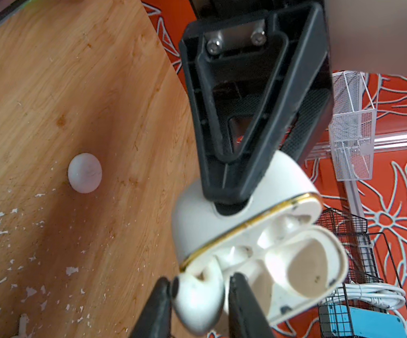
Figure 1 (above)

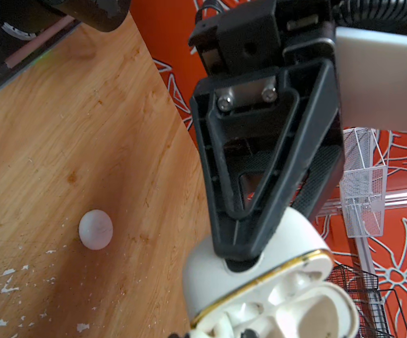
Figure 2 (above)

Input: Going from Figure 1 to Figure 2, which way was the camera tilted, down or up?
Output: Up.
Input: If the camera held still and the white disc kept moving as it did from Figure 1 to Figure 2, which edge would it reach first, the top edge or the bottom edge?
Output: The bottom edge.
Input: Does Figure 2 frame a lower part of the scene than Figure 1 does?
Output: No.
